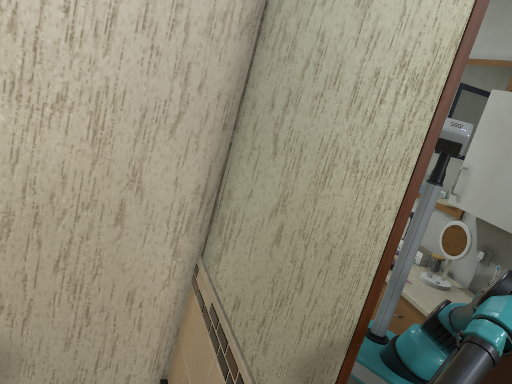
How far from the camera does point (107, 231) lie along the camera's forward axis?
722mm

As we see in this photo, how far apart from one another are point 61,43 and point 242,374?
0.511 metres

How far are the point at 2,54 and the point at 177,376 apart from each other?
591 mm

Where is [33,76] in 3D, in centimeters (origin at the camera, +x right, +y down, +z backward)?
(-31.7, -16.4, -61.7)

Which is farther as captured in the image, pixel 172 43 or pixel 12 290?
pixel 12 290

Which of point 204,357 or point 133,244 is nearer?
point 204,357

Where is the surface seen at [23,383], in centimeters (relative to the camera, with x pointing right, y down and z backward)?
(-40.9, 33.7, -76.3)

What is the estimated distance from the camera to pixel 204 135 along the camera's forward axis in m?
0.721

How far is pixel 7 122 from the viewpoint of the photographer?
0.626m

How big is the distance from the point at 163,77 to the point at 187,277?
0.357m

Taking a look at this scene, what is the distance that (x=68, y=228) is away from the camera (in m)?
0.701

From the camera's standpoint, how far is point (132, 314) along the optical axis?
0.786 meters

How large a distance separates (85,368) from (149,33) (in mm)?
597

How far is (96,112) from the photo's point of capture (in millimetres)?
658

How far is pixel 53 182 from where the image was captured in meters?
0.671

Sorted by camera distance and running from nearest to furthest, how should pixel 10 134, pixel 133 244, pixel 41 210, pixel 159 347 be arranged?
pixel 10 134, pixel 41 210, pixel 133 244, pixel 159 347

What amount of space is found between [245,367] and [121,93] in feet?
1.419

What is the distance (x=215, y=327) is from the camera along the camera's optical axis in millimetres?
635

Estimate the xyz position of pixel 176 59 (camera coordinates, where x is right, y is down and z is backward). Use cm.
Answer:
(-12.3, -20.5, -67.0)

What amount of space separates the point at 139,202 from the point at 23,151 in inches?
7.38

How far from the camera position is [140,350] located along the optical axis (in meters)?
0.815

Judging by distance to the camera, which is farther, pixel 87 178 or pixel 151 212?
pixel 151 212

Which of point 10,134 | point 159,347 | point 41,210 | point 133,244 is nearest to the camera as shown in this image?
point 10,134
